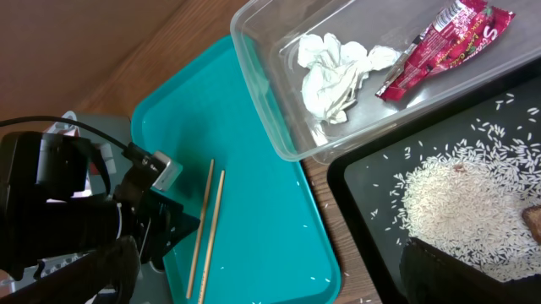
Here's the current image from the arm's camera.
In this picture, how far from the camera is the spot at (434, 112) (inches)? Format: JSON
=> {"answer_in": 11.5}
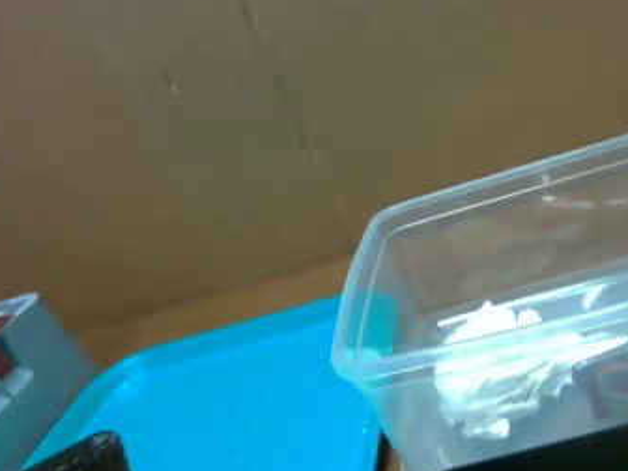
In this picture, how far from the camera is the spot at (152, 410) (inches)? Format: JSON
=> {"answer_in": 21.1}
